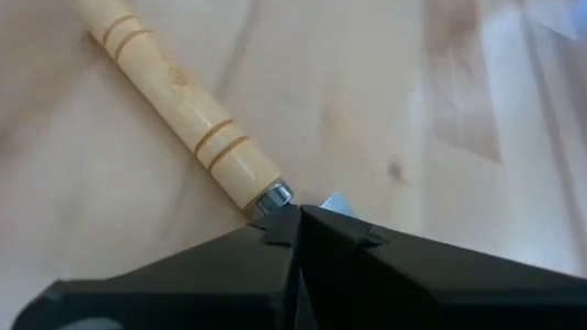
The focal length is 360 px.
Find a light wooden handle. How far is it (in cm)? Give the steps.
Position in the image: (243, 169)
Endpoints: (155, 108), (191, 77)
Apparent size = √((191 − 155)² + (108 − 77)²) = 48 px
Physical size ≈ 1.5 cm
Distance from the camera = focal length × physical size ÷ apparent size = 360 × 1.5 ÷ 48 = 11.2 cm
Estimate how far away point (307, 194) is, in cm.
12.7
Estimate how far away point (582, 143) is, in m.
0.191
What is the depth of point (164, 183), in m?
0.114
